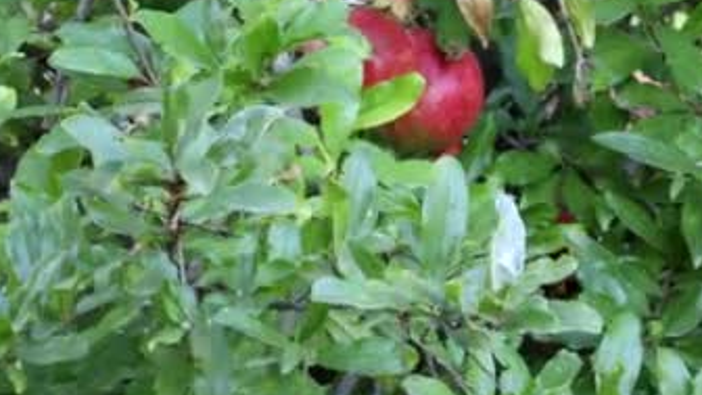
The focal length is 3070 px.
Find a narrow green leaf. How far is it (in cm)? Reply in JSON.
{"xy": [443, 216], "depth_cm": 151.5}
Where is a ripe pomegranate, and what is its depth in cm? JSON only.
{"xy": [439, 99], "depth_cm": 182.9}
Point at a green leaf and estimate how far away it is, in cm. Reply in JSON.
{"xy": [212, 377], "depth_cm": 151.9}
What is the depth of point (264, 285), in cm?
152.4
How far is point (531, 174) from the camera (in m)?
1.990
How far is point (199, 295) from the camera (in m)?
1.537
